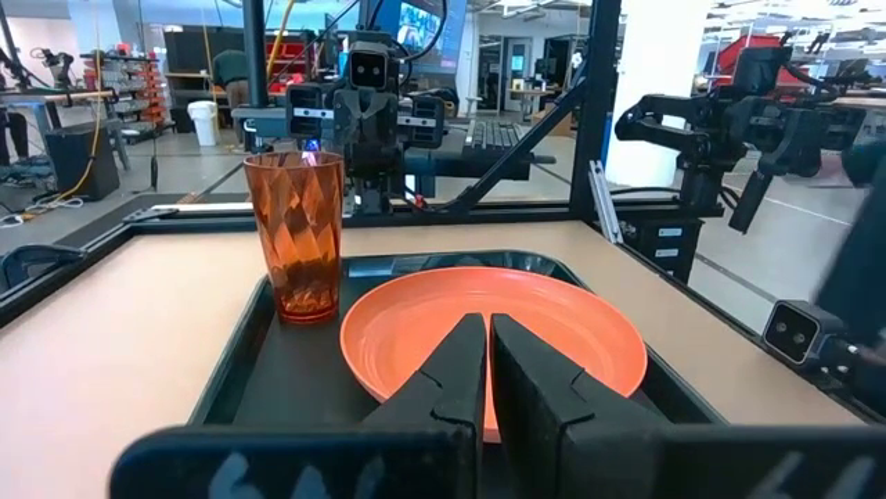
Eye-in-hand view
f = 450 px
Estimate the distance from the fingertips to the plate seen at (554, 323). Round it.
33 cm

